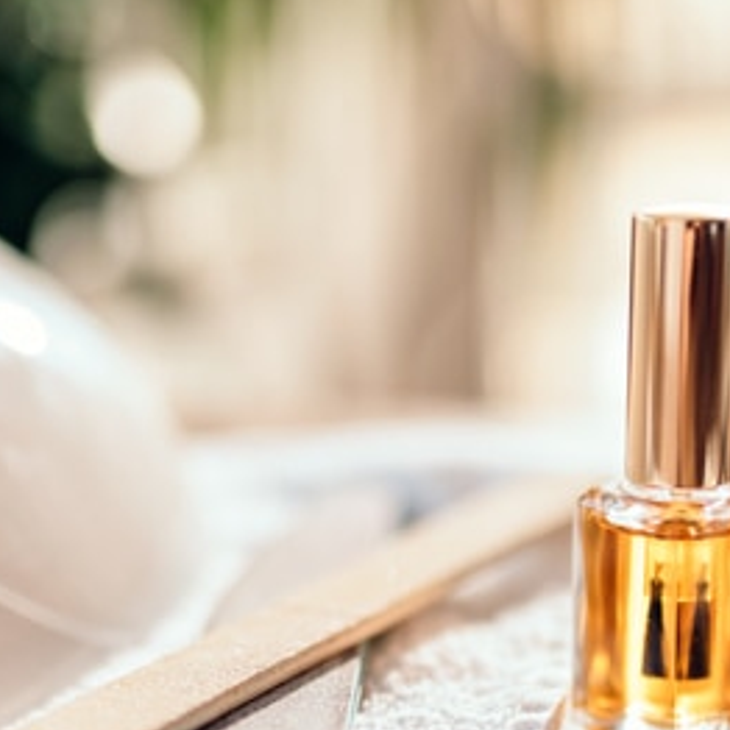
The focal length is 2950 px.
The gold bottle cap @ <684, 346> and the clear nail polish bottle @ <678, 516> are 2.5 centimetres apart.
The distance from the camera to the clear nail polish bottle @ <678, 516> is 40.5 centimetres.
